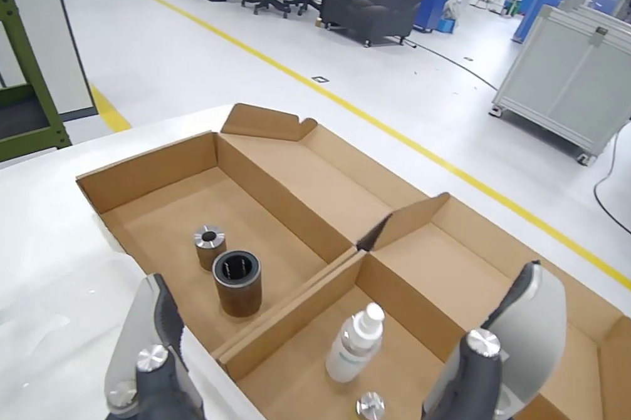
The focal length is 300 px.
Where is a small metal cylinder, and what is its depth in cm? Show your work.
Location: (236, 270)
Endpoints: (235, 250), (239, 317)
Apparent size = √((239 − 235)² + (317 − 250)²) = 67 px
Actual size ≈ 8.1 cm
Distance = focal length × actual size ÷ apparent size = 300 × 8.1 ÷ 67 = 36.3 cm
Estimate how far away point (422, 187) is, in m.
1.590
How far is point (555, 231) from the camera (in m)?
1.549
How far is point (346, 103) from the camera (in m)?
2.085
